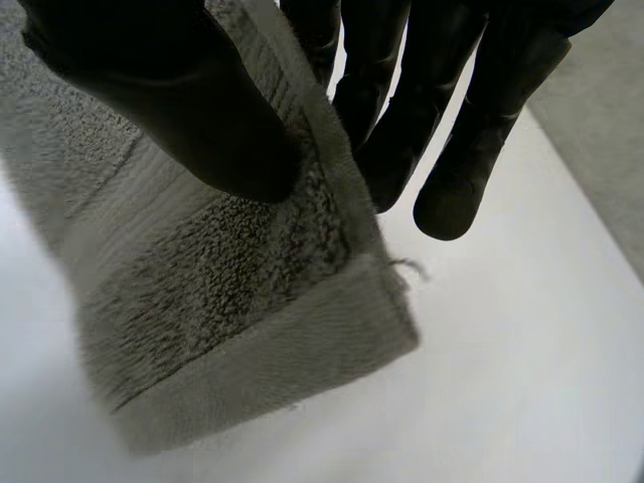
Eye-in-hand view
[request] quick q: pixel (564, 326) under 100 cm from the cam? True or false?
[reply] True
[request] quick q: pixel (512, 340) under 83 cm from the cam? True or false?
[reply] True
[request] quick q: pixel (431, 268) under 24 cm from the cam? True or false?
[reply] False
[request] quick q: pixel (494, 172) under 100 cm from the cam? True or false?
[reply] True
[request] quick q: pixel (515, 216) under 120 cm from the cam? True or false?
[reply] True
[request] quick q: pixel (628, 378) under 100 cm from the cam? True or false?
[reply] True
